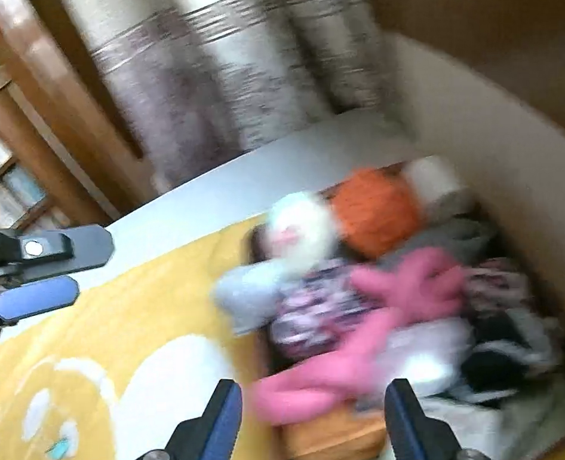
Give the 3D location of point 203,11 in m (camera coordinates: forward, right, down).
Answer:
(0.376, -0.097, -0.263)

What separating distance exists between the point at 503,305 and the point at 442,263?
4.4cm

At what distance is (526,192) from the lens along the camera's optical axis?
0.661 feet

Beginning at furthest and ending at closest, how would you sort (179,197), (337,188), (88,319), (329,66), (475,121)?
(179,197), (329,66), (88,319), (337,188), (475,121)

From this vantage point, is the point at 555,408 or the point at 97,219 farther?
the point at 97,219

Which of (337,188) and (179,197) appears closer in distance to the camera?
(337,188)

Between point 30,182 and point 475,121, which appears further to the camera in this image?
point 30,182

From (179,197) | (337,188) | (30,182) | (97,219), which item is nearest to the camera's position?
(337,188)

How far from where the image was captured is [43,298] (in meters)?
0.184

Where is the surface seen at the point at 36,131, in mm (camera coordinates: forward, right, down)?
(1269, -1039, -463)

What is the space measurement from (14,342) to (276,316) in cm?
56.0

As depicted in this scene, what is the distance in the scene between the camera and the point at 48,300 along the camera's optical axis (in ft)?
0.608

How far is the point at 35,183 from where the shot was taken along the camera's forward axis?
4.219ft

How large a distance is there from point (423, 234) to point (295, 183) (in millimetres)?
219

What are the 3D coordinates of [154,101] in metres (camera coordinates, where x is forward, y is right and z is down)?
(0.559, -0.212, -0.217)

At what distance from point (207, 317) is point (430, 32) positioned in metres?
0.312

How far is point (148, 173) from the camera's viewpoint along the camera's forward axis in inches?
74.45

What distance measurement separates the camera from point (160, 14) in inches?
19.59

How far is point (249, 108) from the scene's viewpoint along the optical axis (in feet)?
1.636

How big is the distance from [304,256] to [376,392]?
0.326 ft

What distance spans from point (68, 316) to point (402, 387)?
0.500 meters

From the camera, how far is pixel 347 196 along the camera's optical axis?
11.27 inches

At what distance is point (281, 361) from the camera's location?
0.209m
